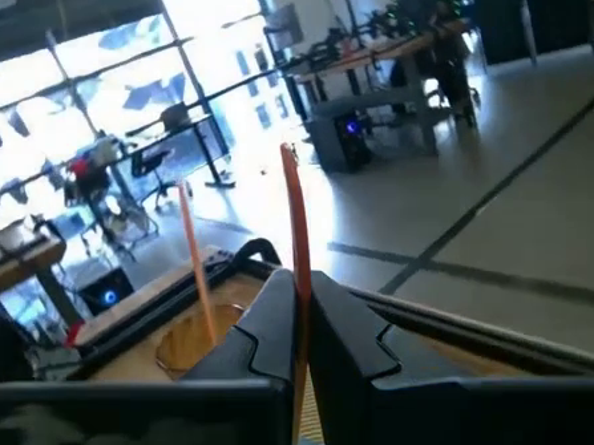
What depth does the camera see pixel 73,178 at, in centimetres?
390.5 cm or so.

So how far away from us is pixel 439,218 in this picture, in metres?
It's roughly 2.427 m from the lens.

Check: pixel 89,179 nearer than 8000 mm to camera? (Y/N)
Y.

